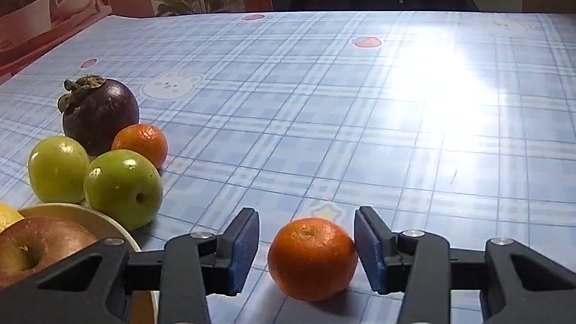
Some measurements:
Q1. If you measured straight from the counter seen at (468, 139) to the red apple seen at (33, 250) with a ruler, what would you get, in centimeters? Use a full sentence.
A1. The actual distance between the counter seen at (468, 139) and the red apple seen at (33, 250) is close to 23.3 centimeters.

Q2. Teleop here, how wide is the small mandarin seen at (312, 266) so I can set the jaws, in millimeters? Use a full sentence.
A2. The small mandarin seen at (312, 266) is roughly 31 millimeters across.

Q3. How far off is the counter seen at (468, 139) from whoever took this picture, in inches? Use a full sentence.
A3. Along the camera's viewing axis, the counter seen at (468, 139) is 9.0 inches out.

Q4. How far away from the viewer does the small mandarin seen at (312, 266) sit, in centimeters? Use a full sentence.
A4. The camera is separated from the small mandarin seen at (312, 266) by 12.9 centimeters.

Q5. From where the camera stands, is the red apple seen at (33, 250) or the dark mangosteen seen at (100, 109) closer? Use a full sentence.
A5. Of the red apple seen at (33, 250) and the dark mangosteen seen at (100, 109), the shallower in depth is the red apple.

